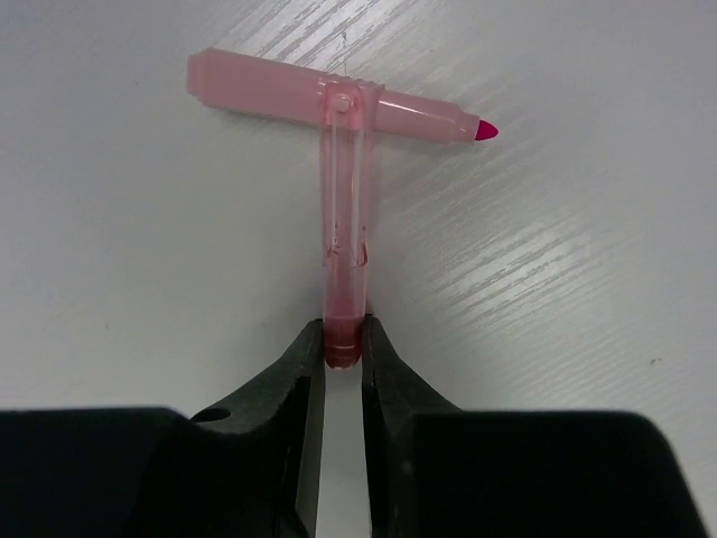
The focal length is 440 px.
What's the depth of the translucent pink clip-like stem near (345, 224) in this frame?
Answer:
0.123m or so.
How far does the camera sit from the pink marker near (292, 94)?
Answer:
Roughly 0.113m from the viewpoint.
Any idea how far the translucent pink clip-like stem near (345, 224) is from the pink marker near (292, 94)?
Answer:
Best guess: 0.036m.
From where this photo was taken, how far away is pixel (564, 229)?
Answer:
That's 0.139m.
From this vantage point, how far off is pixel (415, 58)?
Answer:
0.125m.
